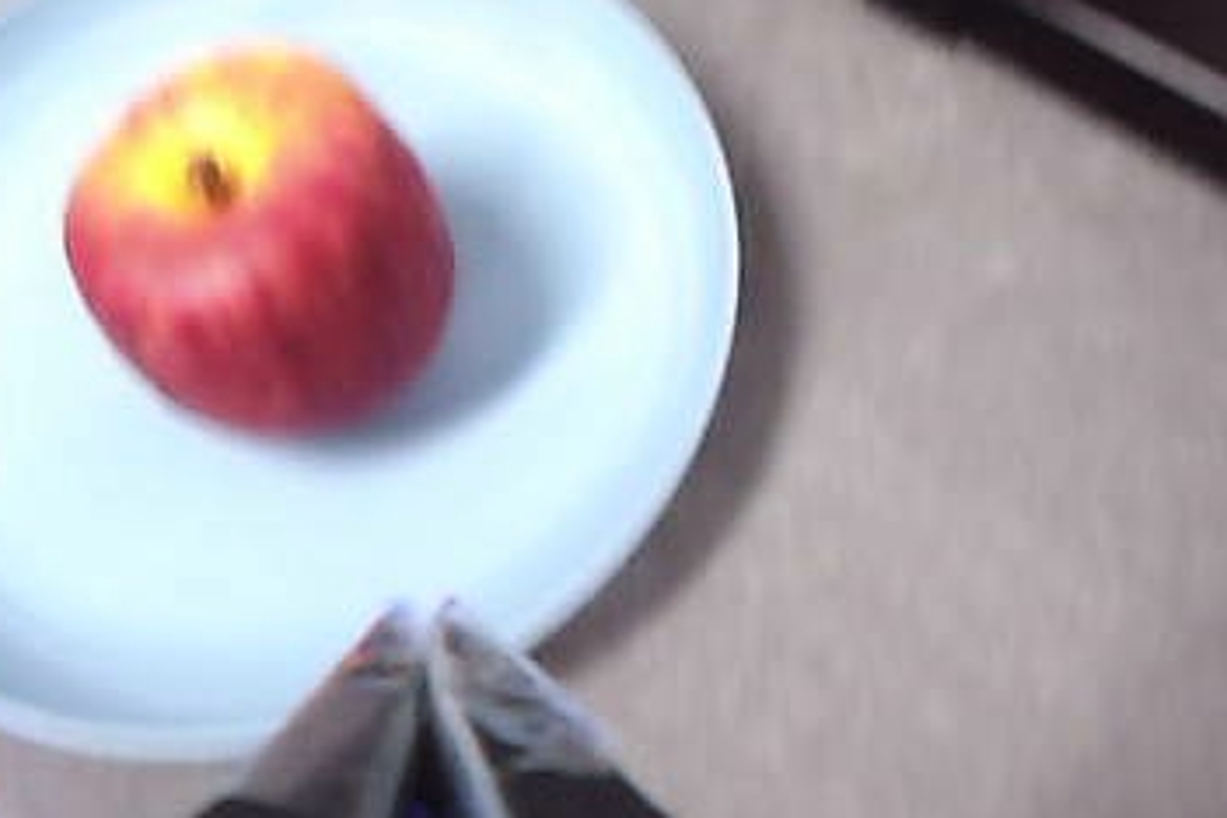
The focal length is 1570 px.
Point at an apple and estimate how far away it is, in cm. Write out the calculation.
Position in the image: (263, 242)
Endpoints: (138, 101), (390, 396)
Apparent size = √((390 − 138)² + (396 − 101)²) = 388 px
True size ≈ 7.3 cm
Depth = focal length × true size ÷ apparent size = 1570 × 7.3 ÷ 388 = 29.5 cm
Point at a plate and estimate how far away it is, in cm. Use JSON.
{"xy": [575, 319], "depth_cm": 32.7}
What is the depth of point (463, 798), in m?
0.102
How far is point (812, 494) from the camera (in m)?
0.304
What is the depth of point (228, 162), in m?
0.284
